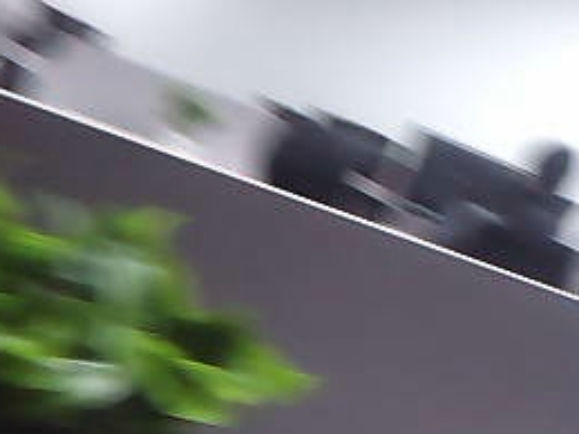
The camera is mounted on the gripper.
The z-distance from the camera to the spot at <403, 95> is 4.78 metres.
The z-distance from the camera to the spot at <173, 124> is 4.07 metres.
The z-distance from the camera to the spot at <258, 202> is 0.73 metres.
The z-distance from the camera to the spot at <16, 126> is 0.70 metres.
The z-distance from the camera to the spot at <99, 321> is 0.40 metres.
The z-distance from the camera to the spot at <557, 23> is 4.73 metres.
